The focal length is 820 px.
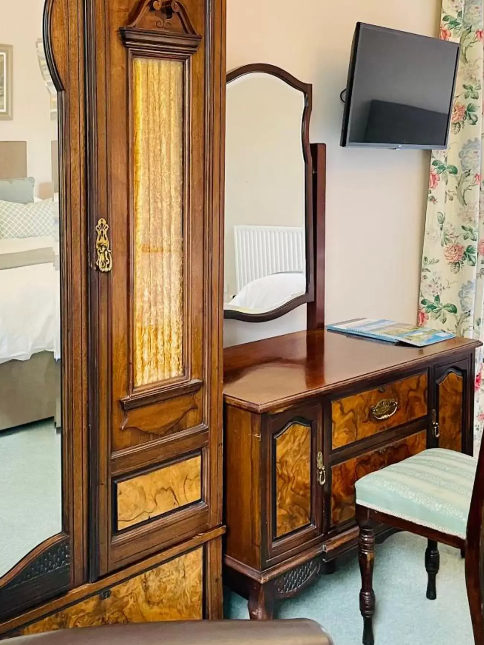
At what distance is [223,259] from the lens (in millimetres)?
2121

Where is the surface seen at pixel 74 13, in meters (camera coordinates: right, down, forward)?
(-0.33, -0.61, 1.57)

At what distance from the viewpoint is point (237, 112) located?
2.59 meters

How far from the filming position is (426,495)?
2.24m

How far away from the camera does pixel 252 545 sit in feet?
7.28

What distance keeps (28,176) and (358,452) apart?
1.35 m

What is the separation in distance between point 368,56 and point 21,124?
1668 mm

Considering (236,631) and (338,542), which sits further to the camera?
(338,542)

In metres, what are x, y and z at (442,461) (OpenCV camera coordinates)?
(0.58, 0.39, 2.44)

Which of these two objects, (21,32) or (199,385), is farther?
(199,385)

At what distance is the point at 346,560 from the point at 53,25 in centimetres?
185

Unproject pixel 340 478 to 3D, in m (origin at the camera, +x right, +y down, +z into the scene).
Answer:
(0.28, 0.44, 2.44)

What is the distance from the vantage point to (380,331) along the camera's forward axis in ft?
9.48

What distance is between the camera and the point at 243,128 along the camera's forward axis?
2.62m

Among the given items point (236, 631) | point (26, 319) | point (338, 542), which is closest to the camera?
point (236, 631)

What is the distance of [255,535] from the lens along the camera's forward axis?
2.21 metres

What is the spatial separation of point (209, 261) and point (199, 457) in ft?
1.57

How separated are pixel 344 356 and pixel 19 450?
4.03 ft

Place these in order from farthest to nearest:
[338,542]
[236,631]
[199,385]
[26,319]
[338,542] > [199,385] > [26,319] > [236,631]

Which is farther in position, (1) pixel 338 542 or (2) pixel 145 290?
(1) pixel 338 542

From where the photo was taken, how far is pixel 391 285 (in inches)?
134

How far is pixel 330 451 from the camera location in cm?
238

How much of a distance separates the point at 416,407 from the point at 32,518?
1377mm
